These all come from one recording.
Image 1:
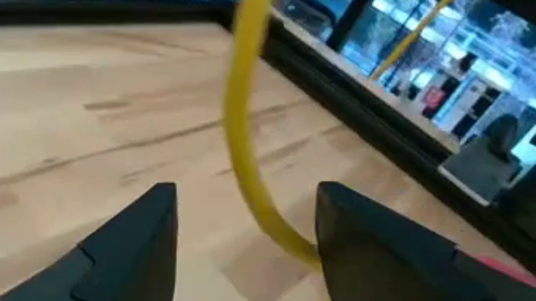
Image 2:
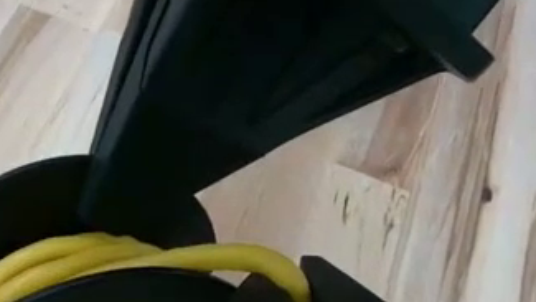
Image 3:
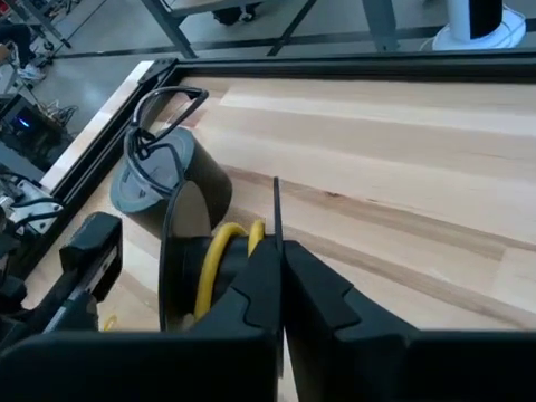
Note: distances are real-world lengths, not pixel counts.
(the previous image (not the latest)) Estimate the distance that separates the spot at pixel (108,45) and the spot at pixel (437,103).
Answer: 0.175 meters
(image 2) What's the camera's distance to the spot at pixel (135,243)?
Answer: 0.109 meters
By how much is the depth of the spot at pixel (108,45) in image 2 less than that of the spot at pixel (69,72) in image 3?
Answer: 3.169 meters
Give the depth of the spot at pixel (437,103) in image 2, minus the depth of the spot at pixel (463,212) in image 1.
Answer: -0.195 meters
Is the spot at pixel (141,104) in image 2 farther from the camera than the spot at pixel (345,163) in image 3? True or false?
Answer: false
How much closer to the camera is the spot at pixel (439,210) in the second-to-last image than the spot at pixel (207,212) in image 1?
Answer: 0.047 meters
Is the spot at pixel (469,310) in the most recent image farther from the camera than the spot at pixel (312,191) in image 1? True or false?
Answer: false
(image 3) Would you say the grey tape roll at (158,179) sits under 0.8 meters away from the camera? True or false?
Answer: true
